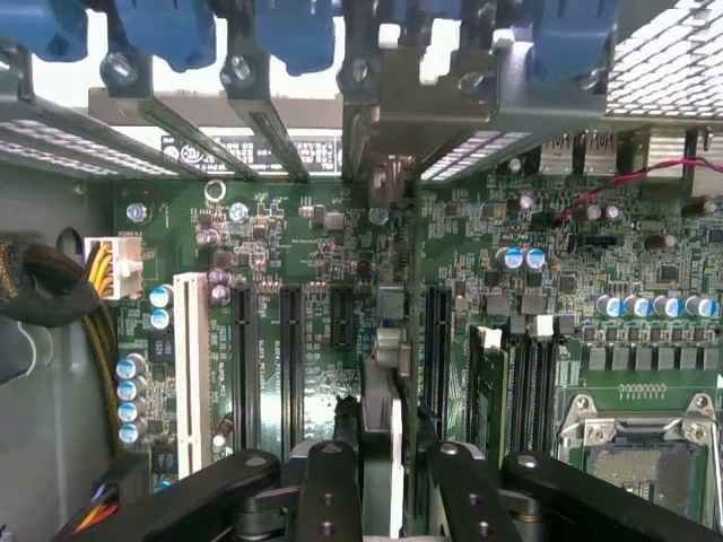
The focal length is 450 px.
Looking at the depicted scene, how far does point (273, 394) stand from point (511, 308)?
109mm

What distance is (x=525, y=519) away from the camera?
9.2cm

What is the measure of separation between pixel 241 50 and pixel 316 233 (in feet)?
0.376

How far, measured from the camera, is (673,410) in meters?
0.200

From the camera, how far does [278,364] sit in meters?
0.190

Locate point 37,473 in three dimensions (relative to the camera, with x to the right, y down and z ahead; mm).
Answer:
(-110, 67, 150)

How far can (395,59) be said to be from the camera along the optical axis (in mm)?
77

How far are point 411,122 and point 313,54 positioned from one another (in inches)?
0.83

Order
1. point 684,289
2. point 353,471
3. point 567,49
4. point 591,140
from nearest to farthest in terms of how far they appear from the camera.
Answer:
point 567,49, point 353,471, point 591,140, point 684,289

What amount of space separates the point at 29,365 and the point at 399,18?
5.98 inches

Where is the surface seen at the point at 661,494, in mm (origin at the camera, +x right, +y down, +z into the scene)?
(138, 100, 202)

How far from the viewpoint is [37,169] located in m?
0.147

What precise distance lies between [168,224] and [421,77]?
0.460 feet

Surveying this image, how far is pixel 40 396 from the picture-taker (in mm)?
151

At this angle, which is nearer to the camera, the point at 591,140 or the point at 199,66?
the point at 199,66

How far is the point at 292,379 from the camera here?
19.1 centimetres

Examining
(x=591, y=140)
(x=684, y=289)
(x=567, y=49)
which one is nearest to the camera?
(x=567, y=49)

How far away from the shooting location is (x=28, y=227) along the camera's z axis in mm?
144

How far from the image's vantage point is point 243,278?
0.187m

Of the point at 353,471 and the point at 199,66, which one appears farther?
the point at 353,471

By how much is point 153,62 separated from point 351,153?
0.207 ft

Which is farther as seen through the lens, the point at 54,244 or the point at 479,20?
the point at 54,244

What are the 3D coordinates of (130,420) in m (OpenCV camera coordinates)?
(-0.095, 0.059, 0.181)
